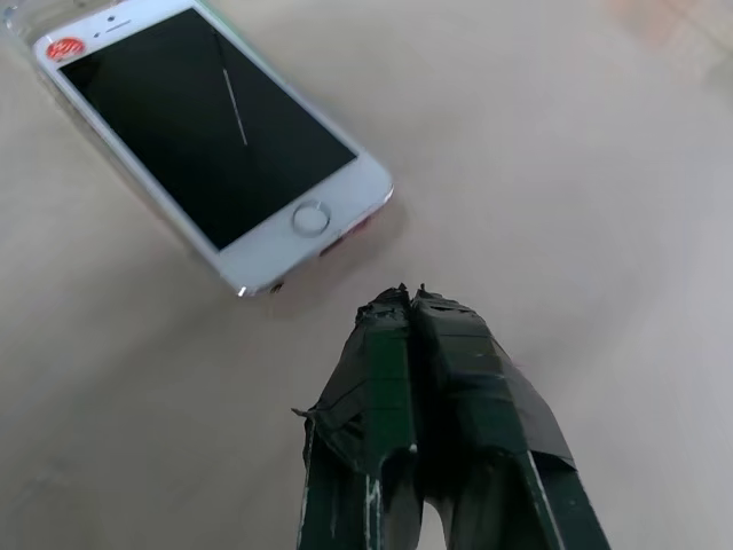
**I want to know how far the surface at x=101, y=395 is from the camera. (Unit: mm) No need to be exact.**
113 millimetres.

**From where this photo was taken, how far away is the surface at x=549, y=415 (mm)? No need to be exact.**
63 millimetres.

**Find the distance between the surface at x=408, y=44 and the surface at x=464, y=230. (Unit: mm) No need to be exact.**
81 millimetres.

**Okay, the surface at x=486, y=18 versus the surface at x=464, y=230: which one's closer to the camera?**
The surface at x=464, y=230.

